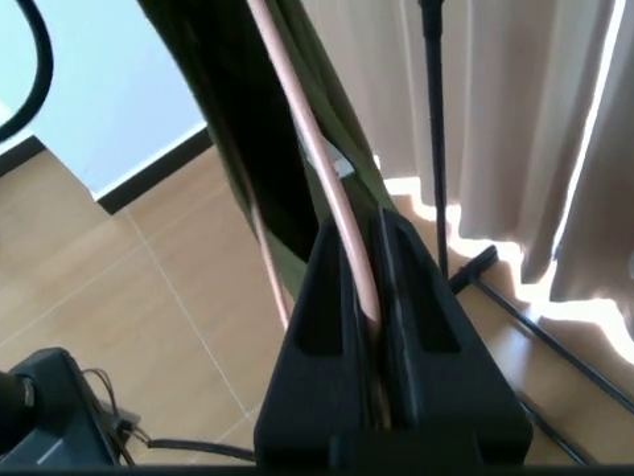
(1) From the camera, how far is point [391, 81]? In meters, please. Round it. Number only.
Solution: 0.98
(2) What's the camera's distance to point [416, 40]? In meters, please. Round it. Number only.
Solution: 0.84
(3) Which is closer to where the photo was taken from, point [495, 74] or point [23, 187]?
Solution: point [495, 74]
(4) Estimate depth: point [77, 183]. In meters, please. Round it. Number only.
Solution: 2.09
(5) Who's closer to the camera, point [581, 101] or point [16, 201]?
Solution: point [581, 101]
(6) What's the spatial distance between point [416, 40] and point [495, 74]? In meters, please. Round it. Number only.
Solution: 0.17
